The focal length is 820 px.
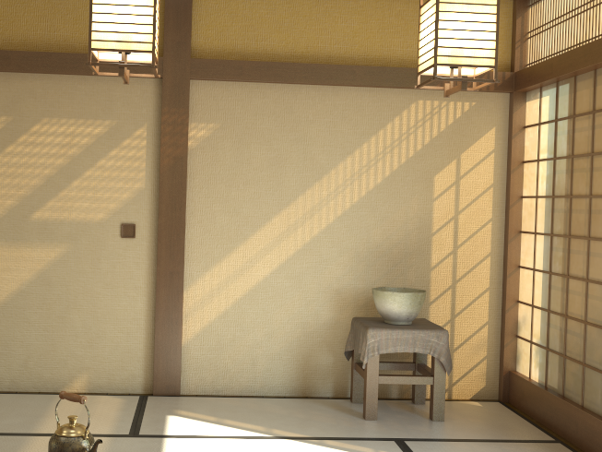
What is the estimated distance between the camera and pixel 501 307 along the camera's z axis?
605 cm

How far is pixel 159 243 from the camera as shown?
5.66 m

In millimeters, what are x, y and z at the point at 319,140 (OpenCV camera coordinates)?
(129, -609, 5850)

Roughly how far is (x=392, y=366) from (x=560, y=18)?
2577 millimetres

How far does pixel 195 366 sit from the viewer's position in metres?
5.79

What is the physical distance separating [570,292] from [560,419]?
78 cm

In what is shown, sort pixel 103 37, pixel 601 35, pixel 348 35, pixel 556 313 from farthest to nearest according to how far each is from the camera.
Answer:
pixel 348 35 > pixel 556 313 > pixel 601 35 > pixel 103 37

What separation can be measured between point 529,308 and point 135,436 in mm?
2845

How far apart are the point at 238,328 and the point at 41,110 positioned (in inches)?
81.5

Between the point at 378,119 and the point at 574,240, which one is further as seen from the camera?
the point at 378,119

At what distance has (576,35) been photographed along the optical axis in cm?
520

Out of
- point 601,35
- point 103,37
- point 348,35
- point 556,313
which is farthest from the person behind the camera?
point 348,35

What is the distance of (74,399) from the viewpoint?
2998 millimetres

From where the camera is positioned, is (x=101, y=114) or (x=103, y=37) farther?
(x=101, y=114)

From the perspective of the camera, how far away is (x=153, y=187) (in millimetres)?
5716

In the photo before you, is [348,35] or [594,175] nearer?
[594,175]

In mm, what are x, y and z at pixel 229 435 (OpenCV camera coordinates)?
(-423, 1228, 4788)

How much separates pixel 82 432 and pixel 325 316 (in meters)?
3.07

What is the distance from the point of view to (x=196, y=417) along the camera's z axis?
5159 millimetres

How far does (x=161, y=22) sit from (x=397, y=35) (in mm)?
1685

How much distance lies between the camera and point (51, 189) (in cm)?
562

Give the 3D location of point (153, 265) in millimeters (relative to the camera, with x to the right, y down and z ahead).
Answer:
(-1043, 277, 5731)

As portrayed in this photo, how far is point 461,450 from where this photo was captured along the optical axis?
15.5ft
